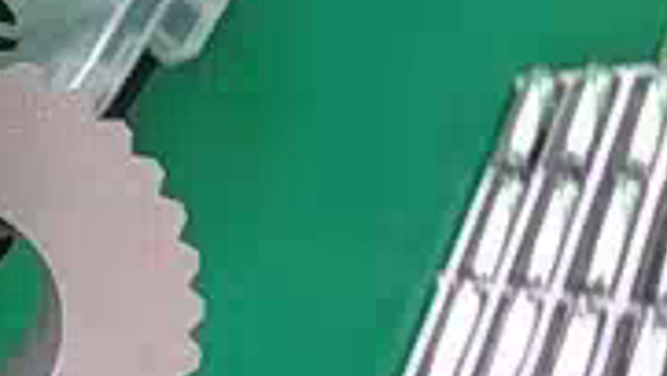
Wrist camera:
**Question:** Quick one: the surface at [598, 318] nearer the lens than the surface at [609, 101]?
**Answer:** Yes

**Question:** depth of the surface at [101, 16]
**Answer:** About 26.0 cm

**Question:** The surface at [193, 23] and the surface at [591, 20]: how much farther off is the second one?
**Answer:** About 37.6 cm

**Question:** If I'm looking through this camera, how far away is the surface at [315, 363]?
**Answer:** About 48.1 cm

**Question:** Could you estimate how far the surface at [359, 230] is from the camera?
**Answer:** About 50.0 cm

